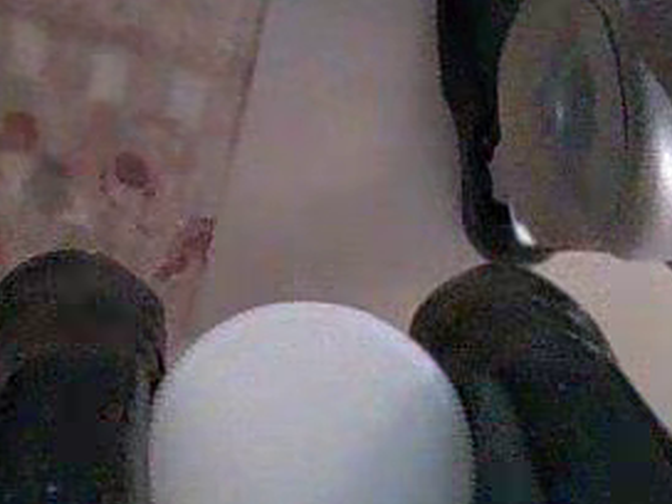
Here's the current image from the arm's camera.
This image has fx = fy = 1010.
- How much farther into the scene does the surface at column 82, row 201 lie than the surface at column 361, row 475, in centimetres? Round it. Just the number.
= 55
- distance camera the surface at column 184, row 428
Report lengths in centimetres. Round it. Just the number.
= 8
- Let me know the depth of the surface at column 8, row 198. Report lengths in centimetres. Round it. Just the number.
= 63
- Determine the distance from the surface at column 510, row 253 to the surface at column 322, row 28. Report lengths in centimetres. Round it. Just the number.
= 17
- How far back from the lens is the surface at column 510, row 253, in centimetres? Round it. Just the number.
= 60
